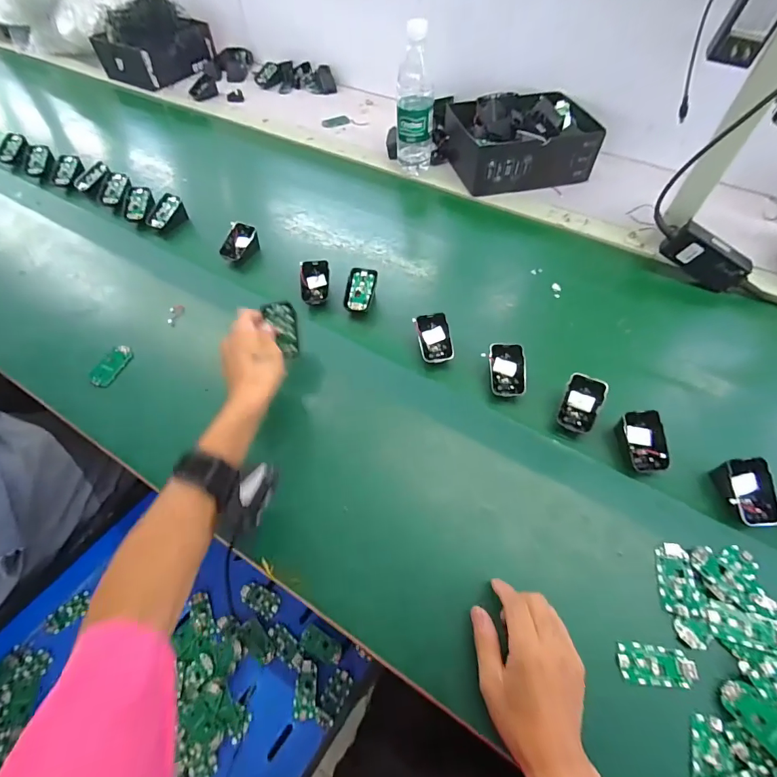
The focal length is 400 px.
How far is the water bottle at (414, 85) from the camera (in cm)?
71.2
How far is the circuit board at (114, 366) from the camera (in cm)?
56.1
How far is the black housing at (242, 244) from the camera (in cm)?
66.9
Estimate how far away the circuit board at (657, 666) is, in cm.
36.6
